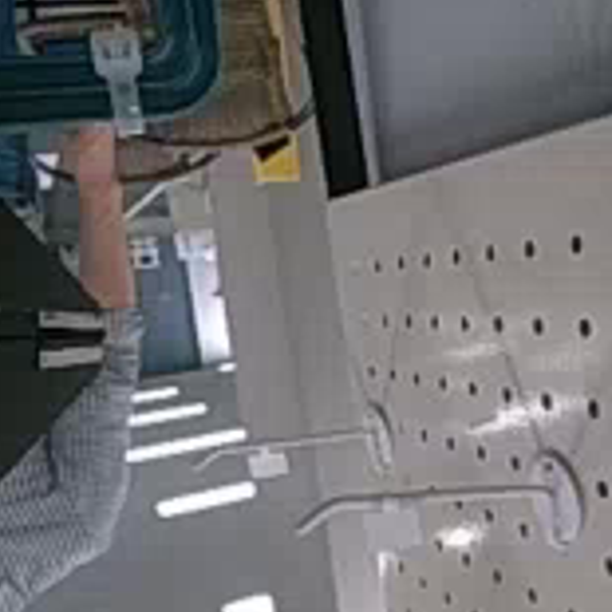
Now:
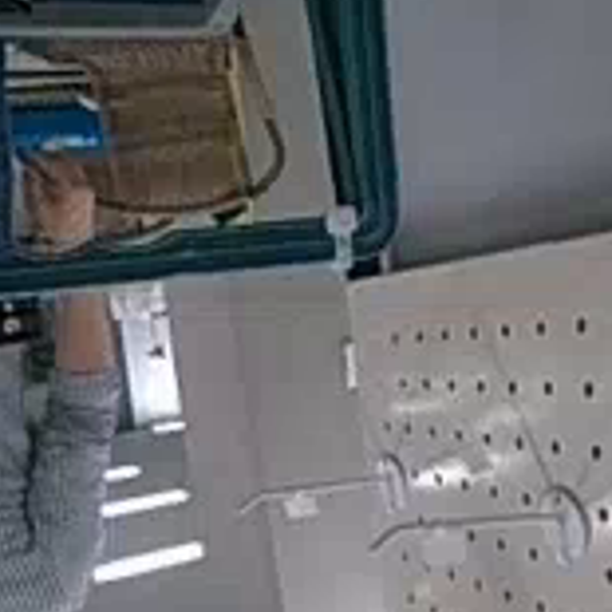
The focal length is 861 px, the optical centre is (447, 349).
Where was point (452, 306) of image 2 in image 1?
[432, 224]
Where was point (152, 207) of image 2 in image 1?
[190, 140]
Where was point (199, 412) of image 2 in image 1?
[245, 352]
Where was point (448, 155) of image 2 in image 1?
[435, 41]
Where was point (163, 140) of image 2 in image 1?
hidden
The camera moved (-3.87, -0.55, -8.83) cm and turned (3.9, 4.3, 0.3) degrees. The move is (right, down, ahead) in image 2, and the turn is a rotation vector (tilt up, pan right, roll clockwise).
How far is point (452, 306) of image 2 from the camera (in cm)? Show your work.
Same point in image 1: (432, 224)
Lens distortion: small
With the camera's turn undone = (432, 224) rotated by (-3.9, -4.3, -0.3) degrees = (367, 283)
Disparity in x = 367 - 452 = -85 px
Pixels from centre = 367 - 447 = -80 px
Depth = (focal length * move right - pixels from centre * move ahead) / disparity = (861 * (-3.87) - (-80) * (-8.83)) / (-85) = (-3332.07 - 706.4) / (-85) = -4038.47 / (-85) = 47.5 cm
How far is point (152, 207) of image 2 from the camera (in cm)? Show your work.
Same point in image 1: (190, 140)
Lens distortion: small
With the camera's turn undone = (190, 140) rotated by (-3.9, -4.3, -0.3) degrees = (121, 198)
Disparity in x = 121 - 152 = -31 px
Pixels from centre = 121 - 447 = -326 px
Depth = (focal length * move right - pixels from centre * move ahead) / disparity = (861 * (-3.87) - (-326) * (-8.83)) / (-31) = (-3332.07 - 2878.58) / (-31) = -6210.65 / (-31) = 200.3 cm
